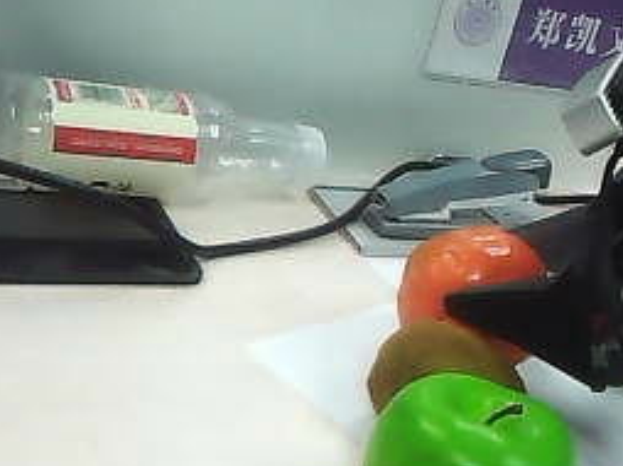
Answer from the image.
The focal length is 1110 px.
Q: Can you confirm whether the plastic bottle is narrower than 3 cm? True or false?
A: False
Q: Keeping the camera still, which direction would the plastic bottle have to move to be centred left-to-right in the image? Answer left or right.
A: Right
